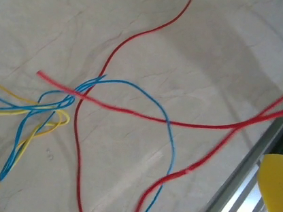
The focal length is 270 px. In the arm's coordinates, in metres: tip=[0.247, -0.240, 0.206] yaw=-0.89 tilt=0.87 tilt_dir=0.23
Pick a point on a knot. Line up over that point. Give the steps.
Knot: at (57, 102)
Spot straight below the gripper: (35, 159)
Error right in the image ≈ 0.018 m
Error up in the image ≈ 0.057 m
Image right, in the arm's axes = (cos(yaw), sin(yaw)) = (cos(-0.89), sin(-0.89)) = (0.629, -0.777)
Image up, in the arm's axes = (-sin(yaw), cos(yaw)) = (0.777, 0.629)
Move = error right · image right + error up · image up = 0.018 · (0.629, -0.777) + 0.057 · (0.777, 0.629) = (0.056, 0.022) m
New position = tip + move = (0.247, -0.240) + (0.056, 0.022) = (0.303, -0.218) m
Distance to move = √(0.056² + 0.022²) = 0.060 m
Already lined up (within 0.02 m)? 0.060 ≥ 0.02, so no
